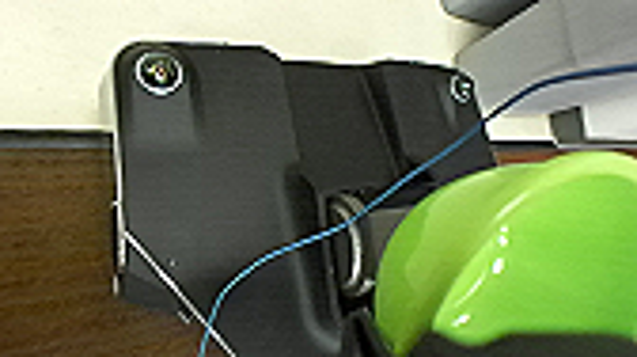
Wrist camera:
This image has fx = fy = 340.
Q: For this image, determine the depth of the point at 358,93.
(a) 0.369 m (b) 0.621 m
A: b
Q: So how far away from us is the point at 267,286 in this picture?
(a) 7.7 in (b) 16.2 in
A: b
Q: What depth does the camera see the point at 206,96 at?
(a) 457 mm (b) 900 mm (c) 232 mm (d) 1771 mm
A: a
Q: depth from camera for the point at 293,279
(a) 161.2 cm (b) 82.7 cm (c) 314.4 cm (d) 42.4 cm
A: d
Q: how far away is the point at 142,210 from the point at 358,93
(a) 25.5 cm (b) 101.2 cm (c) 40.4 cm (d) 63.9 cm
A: c
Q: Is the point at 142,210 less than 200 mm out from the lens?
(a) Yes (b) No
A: b
